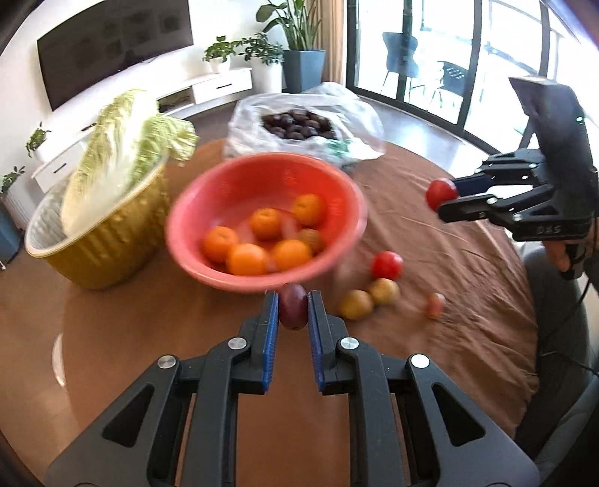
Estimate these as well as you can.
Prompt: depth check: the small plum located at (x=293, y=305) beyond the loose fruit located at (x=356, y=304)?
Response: no

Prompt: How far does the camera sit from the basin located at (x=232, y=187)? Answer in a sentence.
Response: The distance from the camera to the basin located at (x=232, y=187) is 281 mm.

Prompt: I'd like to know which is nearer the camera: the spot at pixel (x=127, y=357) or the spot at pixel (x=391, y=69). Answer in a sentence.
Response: Comparing the spot at pixel (x=127, y=357) and the spot at pixel (x=391, y=69), the smaller distance from the camera belongs to the spot at pixel (x=127, y=357).

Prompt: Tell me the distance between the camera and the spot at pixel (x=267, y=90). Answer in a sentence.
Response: The spot at pixel (x=267, y=90) appears at a camera distance of 1784 mm.

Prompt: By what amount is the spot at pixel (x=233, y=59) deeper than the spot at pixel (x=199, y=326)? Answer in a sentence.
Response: The spot at pixel (x=233, y=59) is farther from the camera than the spot at pixel (x=199, y=326) by 1348 mm.

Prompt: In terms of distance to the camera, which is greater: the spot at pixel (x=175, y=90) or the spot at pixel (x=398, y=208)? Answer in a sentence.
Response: Ranking the spot at pixel (x=175, y=90) and the spot at pixel (x=398, y=208) by depth, the farther comes out as the spot at pixel (x=175, y=90).

